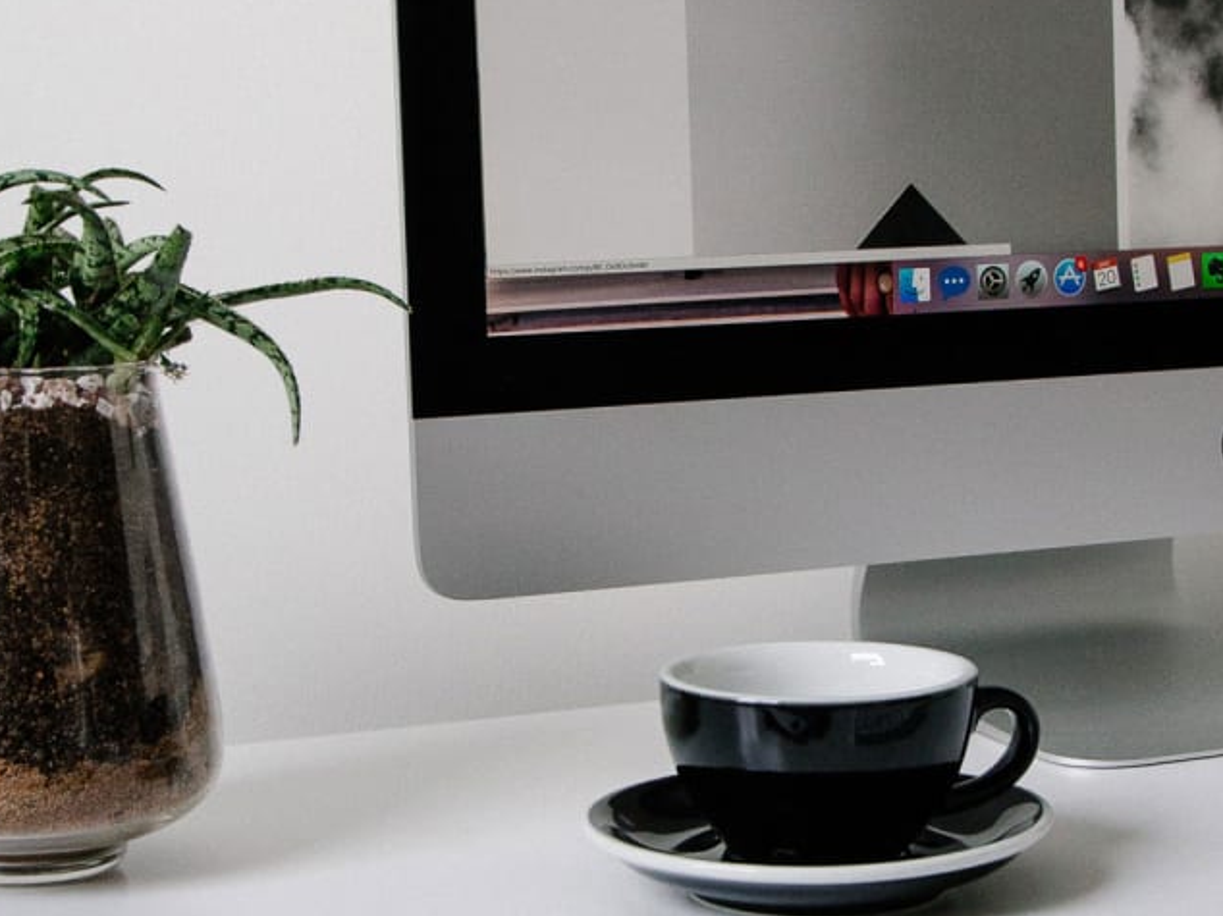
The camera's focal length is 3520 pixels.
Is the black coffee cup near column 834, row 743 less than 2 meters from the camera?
Yes
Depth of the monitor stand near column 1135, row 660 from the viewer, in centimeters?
Approximately 144.9 centimeters
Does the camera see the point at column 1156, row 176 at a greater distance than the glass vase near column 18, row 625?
Yes
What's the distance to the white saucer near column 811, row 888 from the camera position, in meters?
Approximately 1.100 meters
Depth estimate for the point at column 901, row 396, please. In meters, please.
Approximately 1.306 meters
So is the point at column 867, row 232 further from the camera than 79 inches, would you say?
No
